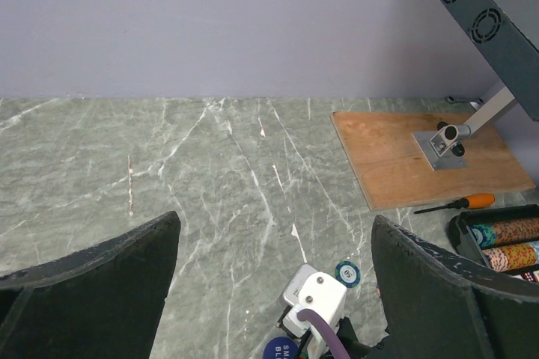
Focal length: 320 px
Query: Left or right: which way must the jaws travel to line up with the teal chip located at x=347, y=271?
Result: right
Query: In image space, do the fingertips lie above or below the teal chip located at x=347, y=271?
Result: above
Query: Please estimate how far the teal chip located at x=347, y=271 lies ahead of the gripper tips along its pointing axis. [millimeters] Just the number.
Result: 120
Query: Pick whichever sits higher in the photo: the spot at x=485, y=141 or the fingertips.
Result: the spot at x=485, y=141
